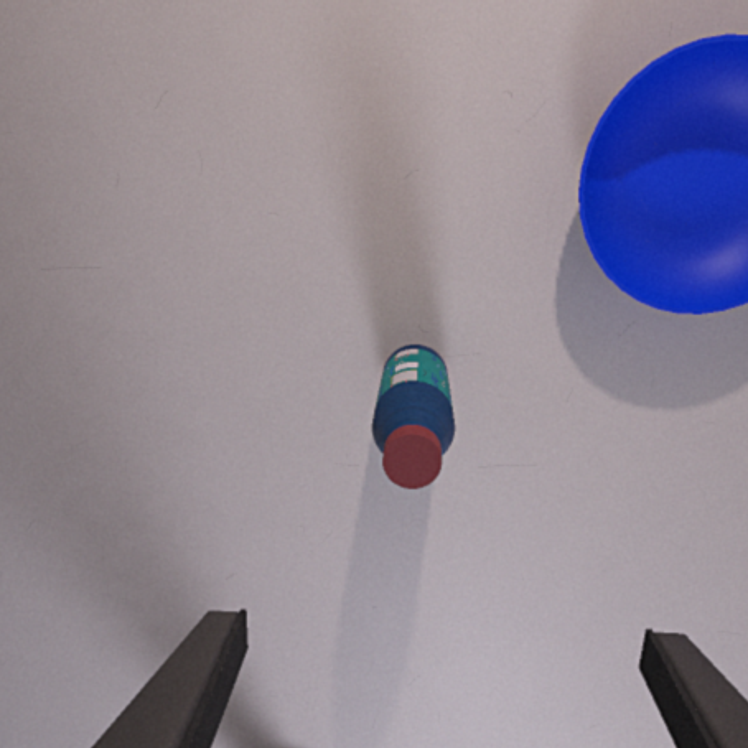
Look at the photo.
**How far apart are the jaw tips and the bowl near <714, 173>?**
14.9 inches

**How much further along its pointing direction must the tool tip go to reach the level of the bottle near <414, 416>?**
7.6 inches

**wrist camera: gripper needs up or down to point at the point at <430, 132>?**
Up

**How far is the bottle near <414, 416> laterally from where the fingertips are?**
0.3 inches left

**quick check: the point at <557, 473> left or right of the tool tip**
Right

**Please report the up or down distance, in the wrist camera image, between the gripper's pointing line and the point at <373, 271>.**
1.7 inches up

